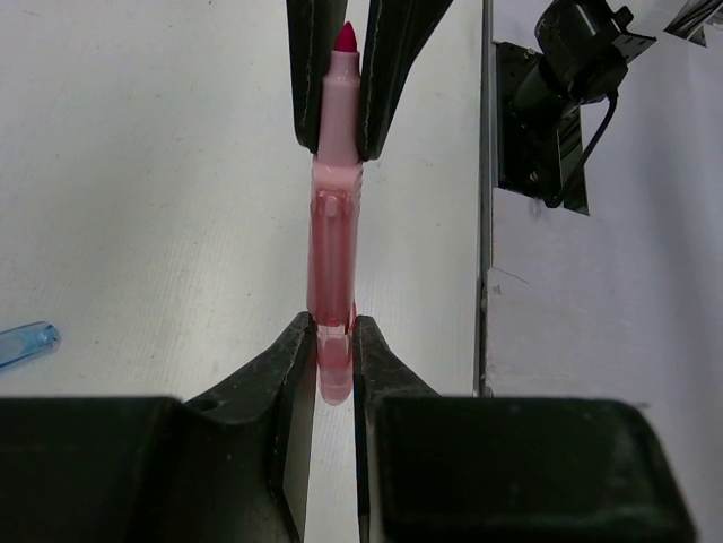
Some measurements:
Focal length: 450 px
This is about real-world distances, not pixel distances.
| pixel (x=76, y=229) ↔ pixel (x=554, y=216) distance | 44.2 cm |
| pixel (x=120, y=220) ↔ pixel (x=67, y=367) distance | 11.5 cm |
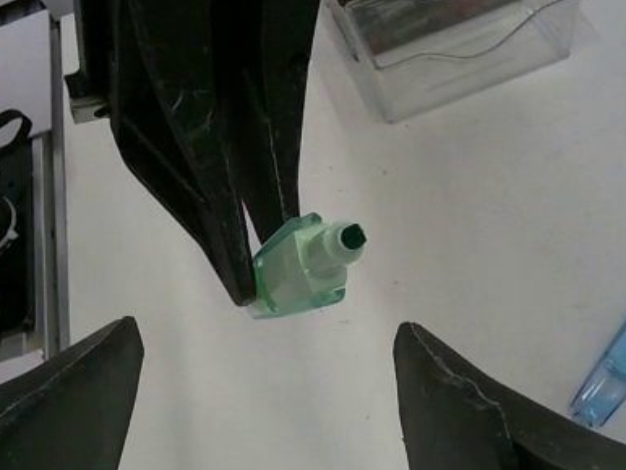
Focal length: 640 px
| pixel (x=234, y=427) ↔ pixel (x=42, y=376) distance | 32.4 cm |
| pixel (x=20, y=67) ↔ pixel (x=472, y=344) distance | 53.9 cm |
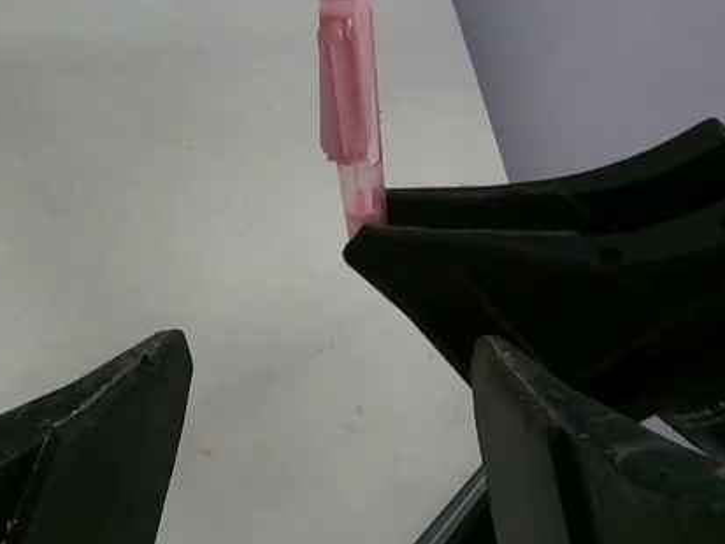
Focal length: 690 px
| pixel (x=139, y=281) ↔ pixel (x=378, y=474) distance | 21.8 cm |
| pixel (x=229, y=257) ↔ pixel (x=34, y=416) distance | 30.6 cm |
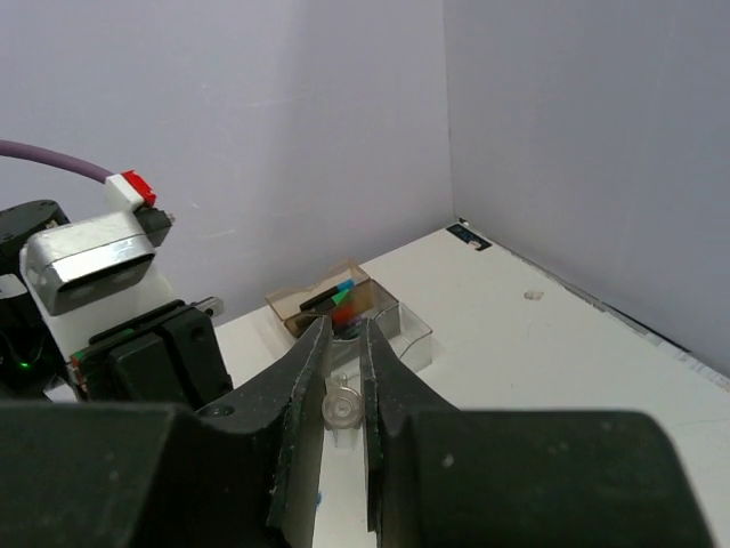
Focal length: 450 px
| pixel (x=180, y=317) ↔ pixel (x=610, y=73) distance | 57.6 cm |
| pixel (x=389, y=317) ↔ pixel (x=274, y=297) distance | 20.1 cm |
